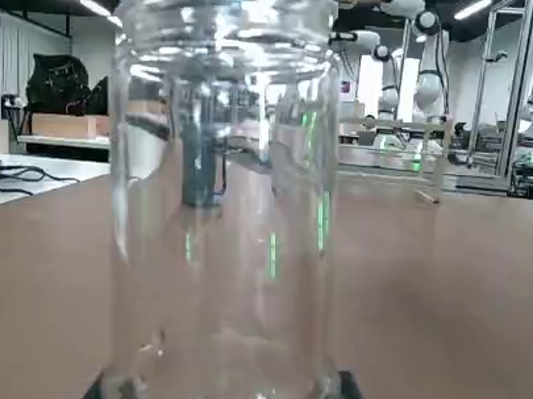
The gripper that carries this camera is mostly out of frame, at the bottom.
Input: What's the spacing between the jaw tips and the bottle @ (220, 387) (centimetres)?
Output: 5.3
